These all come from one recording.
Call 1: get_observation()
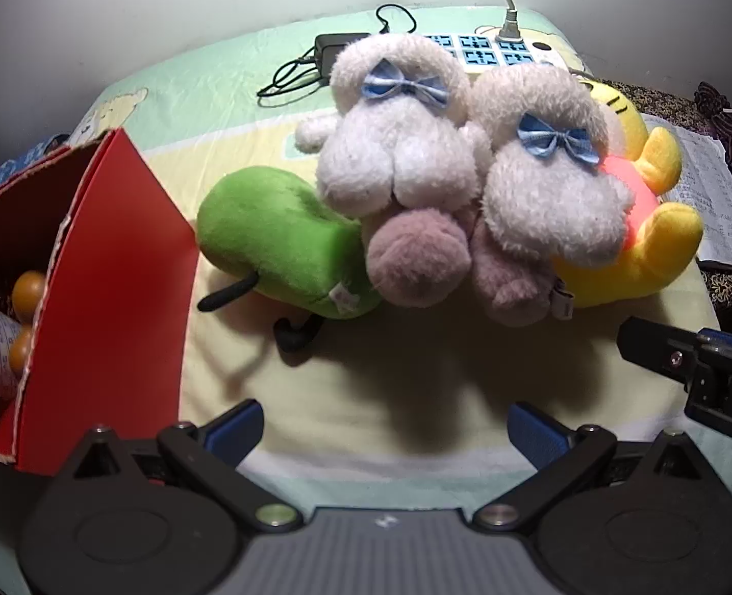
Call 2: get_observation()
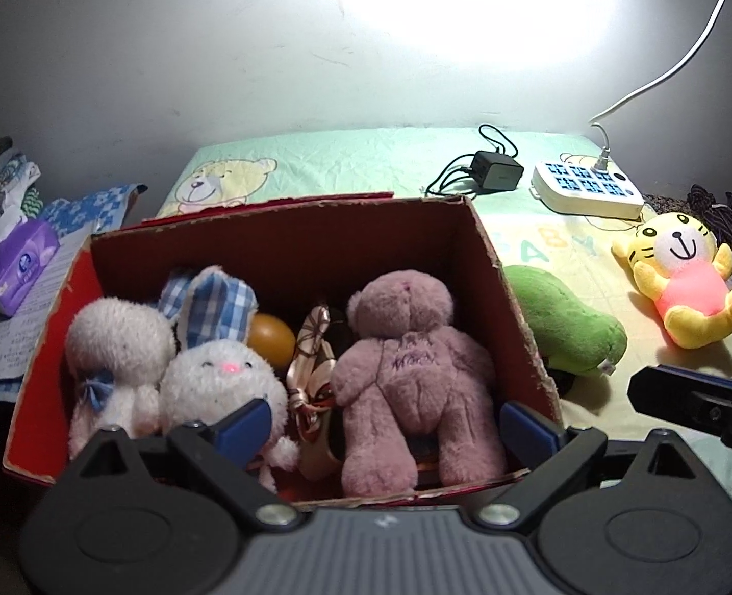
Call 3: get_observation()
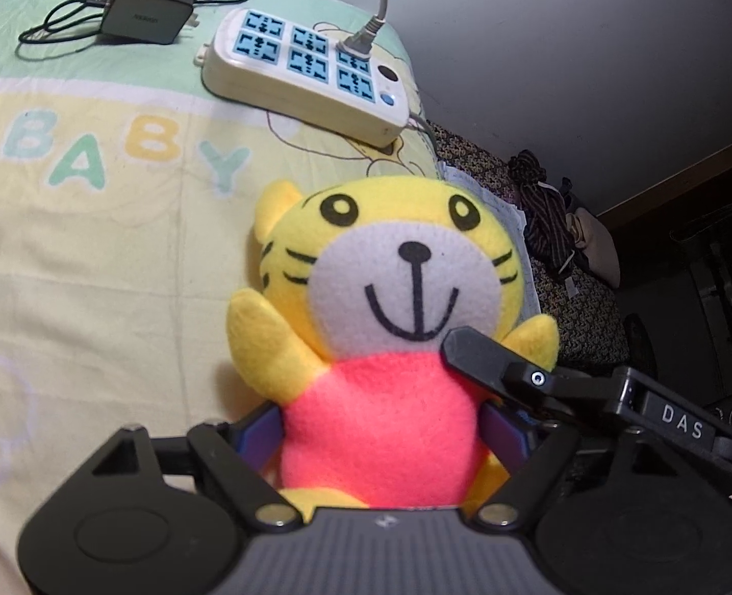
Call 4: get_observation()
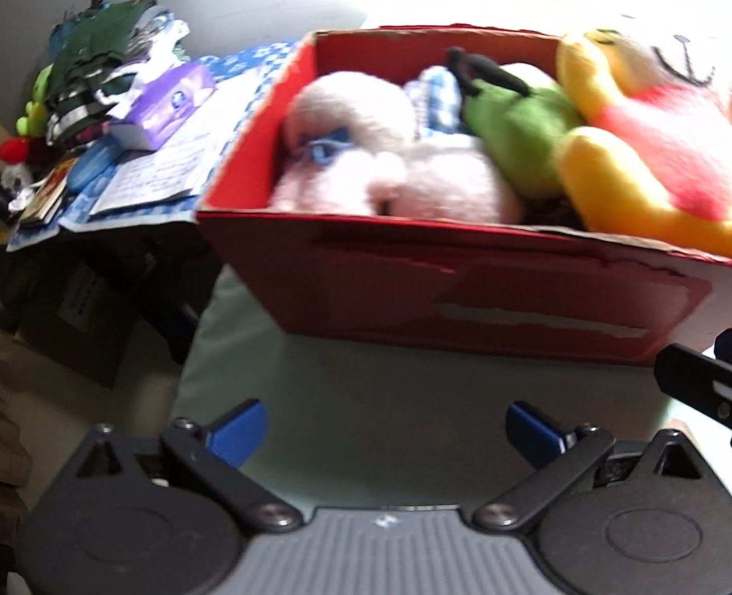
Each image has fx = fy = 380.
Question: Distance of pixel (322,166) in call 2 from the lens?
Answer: That's 0.531 metres.

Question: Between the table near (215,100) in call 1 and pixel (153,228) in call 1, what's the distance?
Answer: The distance is about 0.258 metres.

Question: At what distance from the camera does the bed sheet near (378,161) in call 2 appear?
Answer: 0.536 metres.

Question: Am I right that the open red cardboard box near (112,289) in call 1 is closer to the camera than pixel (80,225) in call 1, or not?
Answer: no

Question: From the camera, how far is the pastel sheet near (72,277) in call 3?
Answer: Approximately 0.137 metres.

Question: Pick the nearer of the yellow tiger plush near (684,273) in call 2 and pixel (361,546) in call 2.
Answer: Pixel (361,546) in call 2 is nearer the lens.

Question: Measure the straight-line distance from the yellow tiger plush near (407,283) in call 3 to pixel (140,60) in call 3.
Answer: Close to 0.247 metres.

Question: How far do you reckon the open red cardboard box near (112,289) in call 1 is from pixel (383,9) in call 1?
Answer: Straight line: 0.526 metres.

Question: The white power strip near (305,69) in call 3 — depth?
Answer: The depth is 0.233 metres.

